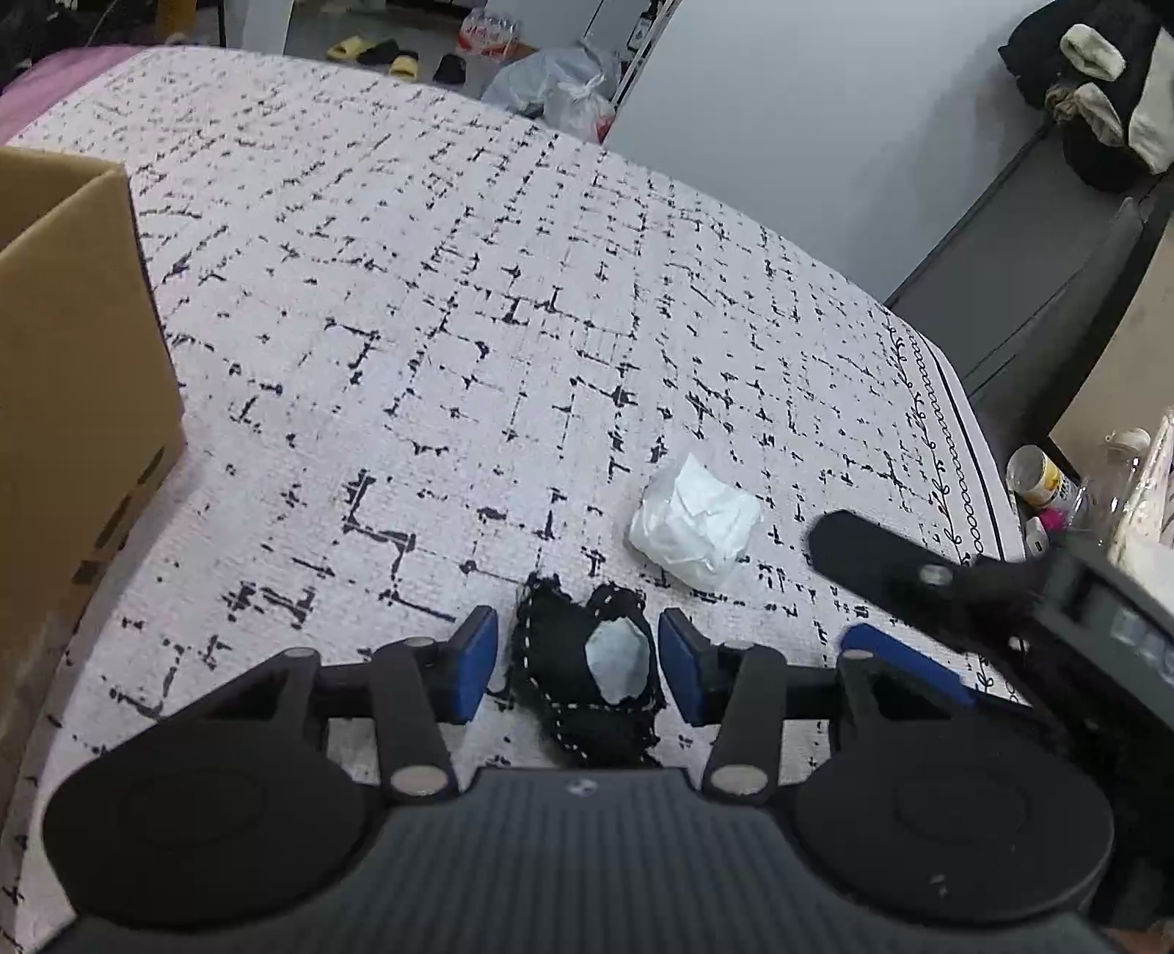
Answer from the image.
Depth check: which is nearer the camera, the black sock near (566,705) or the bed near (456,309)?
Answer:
The black sock is nearer the lens.
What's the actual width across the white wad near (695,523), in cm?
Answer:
Probably around 4.3 cm.
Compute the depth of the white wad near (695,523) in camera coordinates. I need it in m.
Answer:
Somewhere near 0.189 m.
